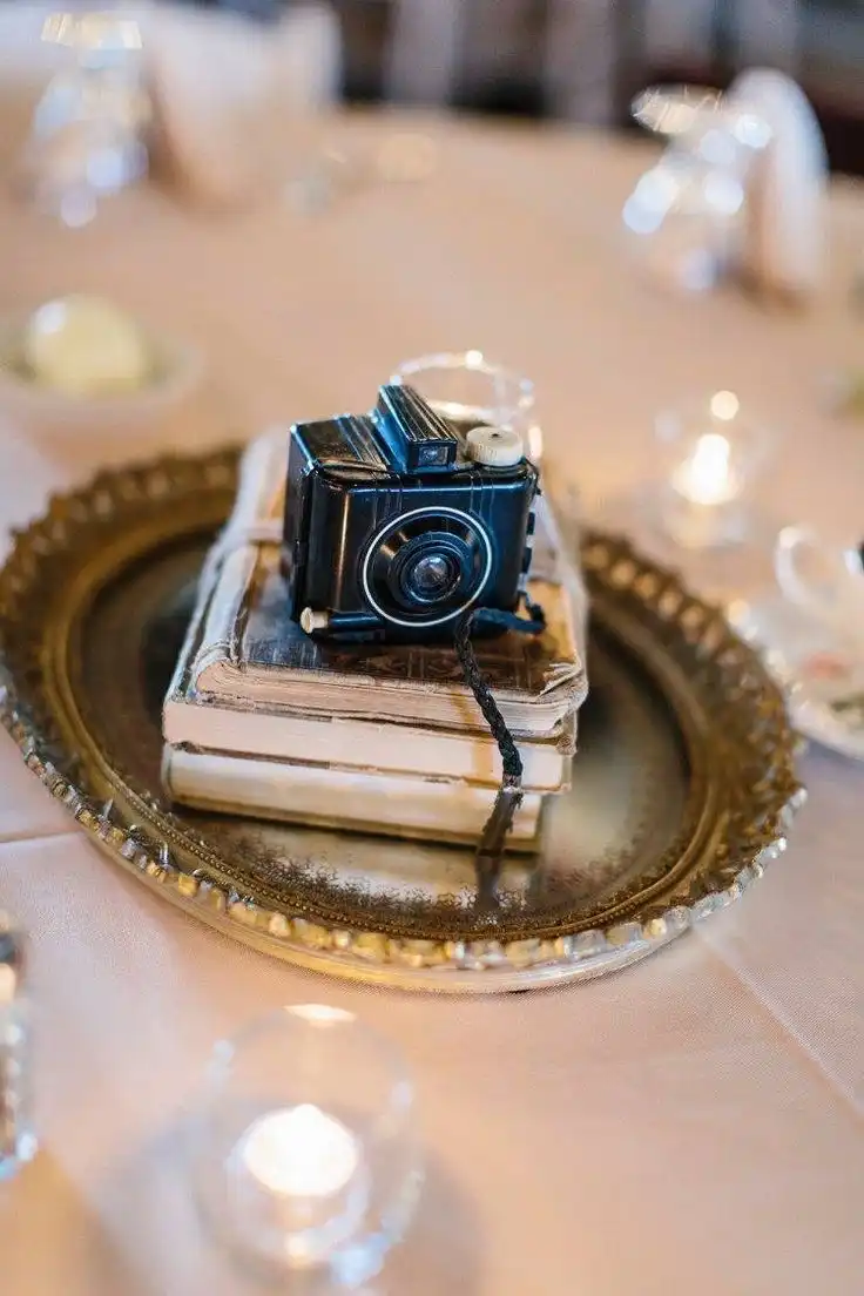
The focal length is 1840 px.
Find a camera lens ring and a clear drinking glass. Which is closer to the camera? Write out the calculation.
Camera lens ring: at (413, 518), depth: about 63.6 cm
Clear drinking glass: at (692, 184), depth: about 119.4 cm
Comparison: 63.6 < 119.4
Answer: camera lens ring
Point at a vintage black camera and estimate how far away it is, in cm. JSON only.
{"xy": [403, 521], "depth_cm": 63.5}
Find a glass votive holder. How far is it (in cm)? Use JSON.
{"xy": [709, 471], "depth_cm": 92.8}
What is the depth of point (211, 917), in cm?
62.6
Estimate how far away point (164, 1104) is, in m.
0.578
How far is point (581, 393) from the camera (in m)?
1.038
